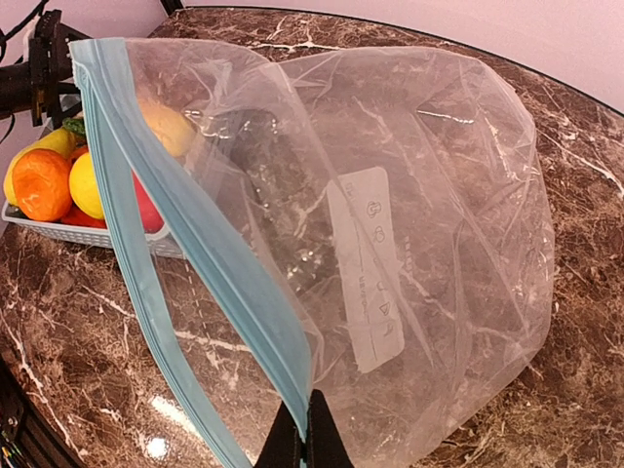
Check whether the label measures more than 7 centimetres from side to side.
Options: No | Yes
No
